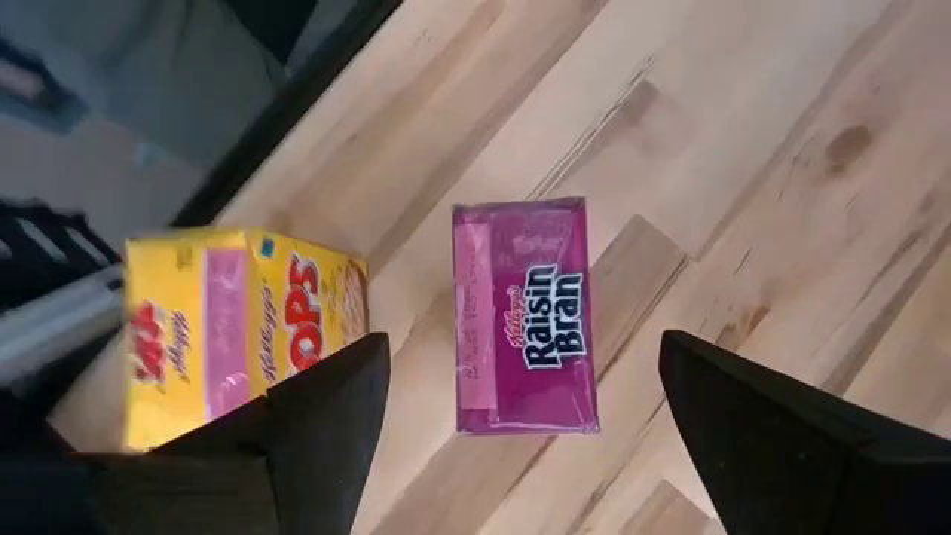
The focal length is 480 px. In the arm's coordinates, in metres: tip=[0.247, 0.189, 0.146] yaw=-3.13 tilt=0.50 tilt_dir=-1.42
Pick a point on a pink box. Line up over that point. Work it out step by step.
Pink box: pixel (523, 315)
Spot straight below the gripper: (530, 346)
Gap right in the picture: about -0.002 m
Gap up in the picture: about 0.009 m
Picture right, in the arm's axes = (cos(yaw), sin(yaw)) = (cos(-3.13), sin(-3.13)) = (-1.000, -0.012)
Picture up, in the arm's axes = (-sin(yaw), cos(yaw)) = (0.012, -1.000)
Move = gap right * picture right + gap up * picture up = -0.002 * (-1.000, -0.012) + 0.009 * (0.012, -1.000) = (0.002, -0.009) m
Goal = tip + move = (0.247, 0.189) + (0.002, -0.009) = (0.249, 0.180) m
Length of the move = sqrt(0.002^2 + (-0.009)^2) = 0.009 m
Lined up already (within 0.02 m)? 0.009 < 0.02, so yes
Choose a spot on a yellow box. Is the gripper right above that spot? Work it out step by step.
Yellow box: pixel (245, 335)
Spot straight below the gripper: (530, 346)
Gap right in the picture: about -0.090 m
Gap up in the picture: about 0.003 m
Picture right, in the arm's axes = (cos(yaw), sin(yaw)) = (cos(-3.13), sin(-3.13)) = (-1.000, -0.012)
Picture up, in the arm's axes = (-sin(yaw), cos(yaw)) = (0.012, -1.000)
Move = gap right * picture right + gap up * picture up = -0.090 * (-1.000, -0.012) + 0.003 * (0.012, -1.000) = (0.090, -0.002) m
Goal = tip + move = (0.247, 0.189) + (0.090, -0.002) = (0.337, 0.187) m
Length of the move = sqrt(0.090^2 + (-0.002)^2) = 0.090 m
Lined up (within 0.02 m)? 0.090 >= 0.02, so no
